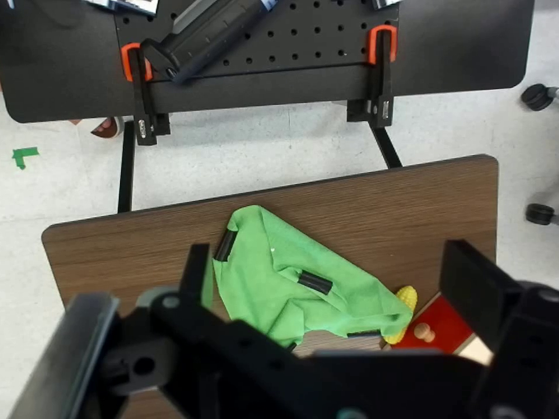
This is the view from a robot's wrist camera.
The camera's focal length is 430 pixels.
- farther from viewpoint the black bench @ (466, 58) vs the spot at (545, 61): the spot at (545, 61)
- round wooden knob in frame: yes
